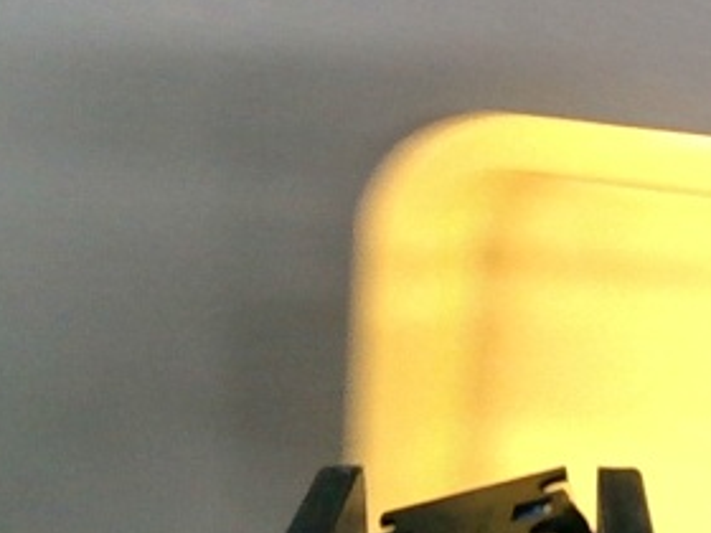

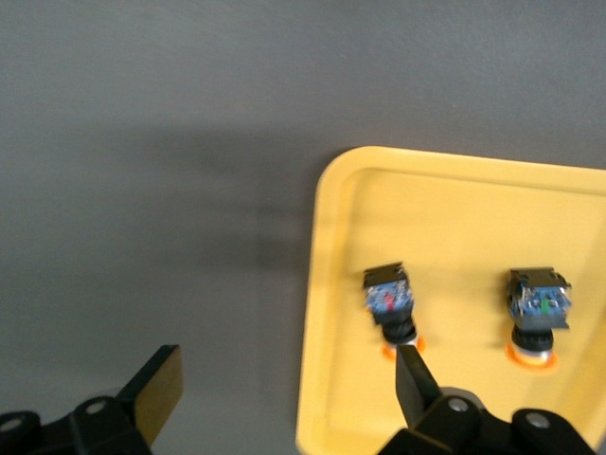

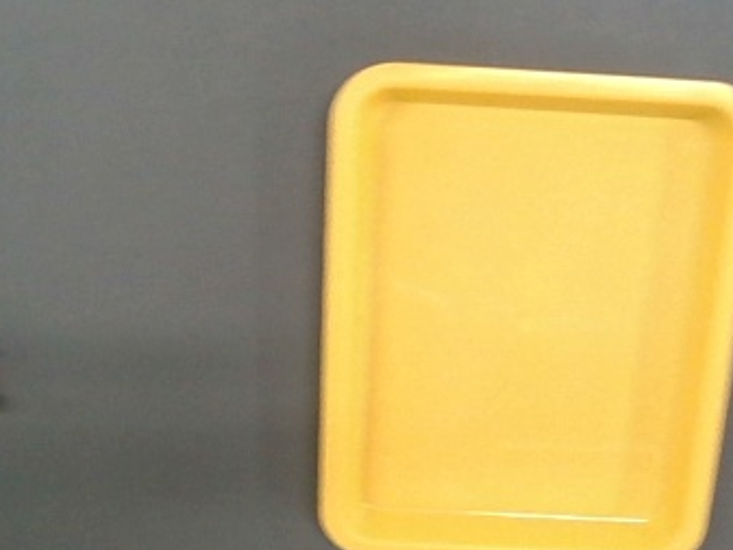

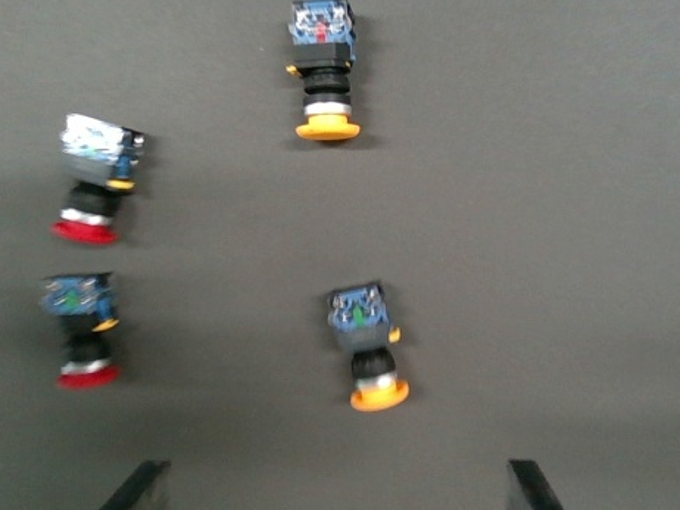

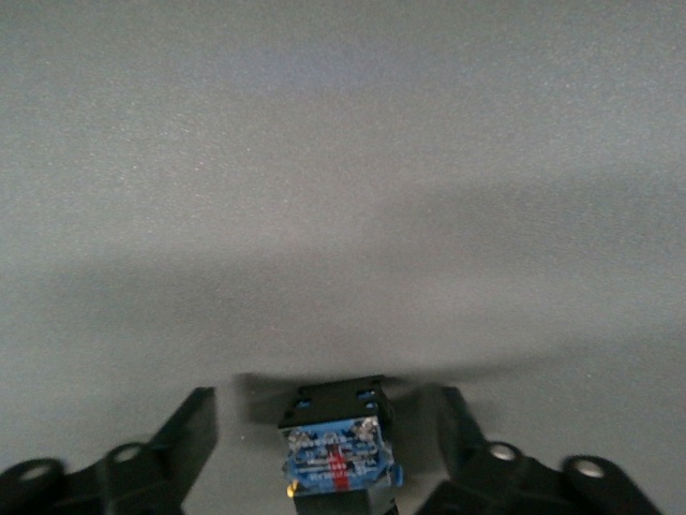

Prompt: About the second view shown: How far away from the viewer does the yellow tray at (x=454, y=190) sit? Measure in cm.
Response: 27.2 cm

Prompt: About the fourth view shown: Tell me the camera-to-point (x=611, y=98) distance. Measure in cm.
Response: 34.5 cm

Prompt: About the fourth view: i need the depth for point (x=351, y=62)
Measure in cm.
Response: 35.3 cm

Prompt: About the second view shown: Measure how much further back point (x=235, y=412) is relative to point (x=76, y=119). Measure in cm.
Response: 11.3 cm

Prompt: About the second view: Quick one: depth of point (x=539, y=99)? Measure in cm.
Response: 24.2 cm

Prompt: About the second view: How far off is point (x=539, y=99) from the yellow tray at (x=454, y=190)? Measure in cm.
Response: 7.9 cm

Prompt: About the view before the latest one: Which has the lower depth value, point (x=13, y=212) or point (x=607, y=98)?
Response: Point (x=607, y=98)

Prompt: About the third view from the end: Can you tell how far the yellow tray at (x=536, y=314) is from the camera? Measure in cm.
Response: 56.4 cm

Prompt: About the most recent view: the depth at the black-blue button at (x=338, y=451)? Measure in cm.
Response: 13.0 cm

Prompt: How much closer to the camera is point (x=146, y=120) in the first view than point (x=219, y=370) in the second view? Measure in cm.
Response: 8.3 cm

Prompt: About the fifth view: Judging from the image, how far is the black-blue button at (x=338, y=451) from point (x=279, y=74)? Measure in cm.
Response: 12.3 cm

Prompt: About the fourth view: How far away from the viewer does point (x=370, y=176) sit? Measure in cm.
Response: 37.3 cm

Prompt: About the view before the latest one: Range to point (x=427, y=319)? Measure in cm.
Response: 38.1 cm

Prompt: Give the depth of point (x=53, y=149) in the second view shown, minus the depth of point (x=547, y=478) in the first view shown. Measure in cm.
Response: 14.9 cm

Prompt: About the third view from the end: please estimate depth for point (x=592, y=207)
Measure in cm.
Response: 54.7 cm

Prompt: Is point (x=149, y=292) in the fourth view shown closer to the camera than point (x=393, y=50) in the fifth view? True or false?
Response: False

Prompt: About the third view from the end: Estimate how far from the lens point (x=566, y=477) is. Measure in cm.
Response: 58.9 cm

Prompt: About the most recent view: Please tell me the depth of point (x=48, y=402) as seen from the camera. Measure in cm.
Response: 16.8 cm

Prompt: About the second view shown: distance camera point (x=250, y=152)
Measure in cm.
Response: 28.4 cm

